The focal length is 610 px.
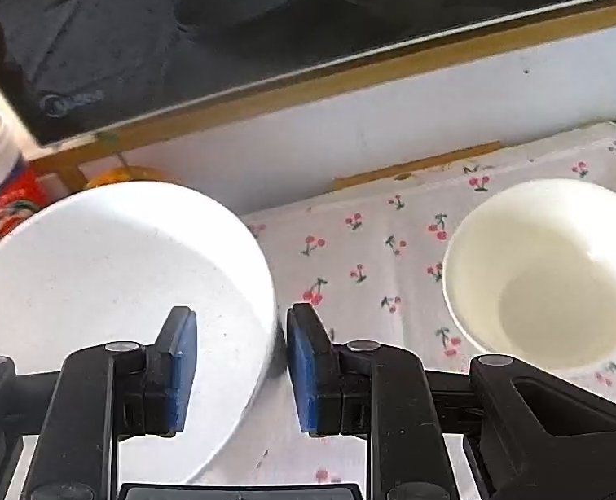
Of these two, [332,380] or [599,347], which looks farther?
[599,347]

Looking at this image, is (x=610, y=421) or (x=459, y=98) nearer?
(x=610, y=421)

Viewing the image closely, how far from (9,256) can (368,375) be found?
0.436 ft

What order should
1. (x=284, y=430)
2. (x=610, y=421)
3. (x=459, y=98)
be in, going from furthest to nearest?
1. (x=459, y=98)
2. (x=284, y=430)
3. (x=610, y=421)

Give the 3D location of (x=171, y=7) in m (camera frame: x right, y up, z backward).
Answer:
(-0.065, 0.117, -0.274)

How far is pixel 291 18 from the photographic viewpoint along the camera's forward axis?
28.4cm

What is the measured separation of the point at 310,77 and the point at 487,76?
11.5cm

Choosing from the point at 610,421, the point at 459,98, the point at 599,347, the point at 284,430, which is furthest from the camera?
the point at 459,98

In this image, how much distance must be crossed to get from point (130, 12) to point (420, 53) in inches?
6.96

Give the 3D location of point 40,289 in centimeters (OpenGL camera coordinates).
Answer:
(-8.3, -1.4, -17.9)

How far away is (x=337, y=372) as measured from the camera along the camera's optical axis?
4.12 inches

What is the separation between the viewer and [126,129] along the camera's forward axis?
391 millimetres

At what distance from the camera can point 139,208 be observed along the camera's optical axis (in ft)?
0.591

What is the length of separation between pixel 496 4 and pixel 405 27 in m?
0.049

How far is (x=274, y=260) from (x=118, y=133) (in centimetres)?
13.6

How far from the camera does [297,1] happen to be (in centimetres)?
27.7

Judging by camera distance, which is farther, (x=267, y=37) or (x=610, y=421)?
(x=267, y=37)

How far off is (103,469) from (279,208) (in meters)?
0.365

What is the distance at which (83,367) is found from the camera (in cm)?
8.8

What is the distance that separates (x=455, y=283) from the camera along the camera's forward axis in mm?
303

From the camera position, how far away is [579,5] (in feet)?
1.084

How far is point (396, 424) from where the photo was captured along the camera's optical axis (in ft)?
0.257

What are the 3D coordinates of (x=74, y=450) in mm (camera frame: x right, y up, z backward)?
(-27, -25, -66)
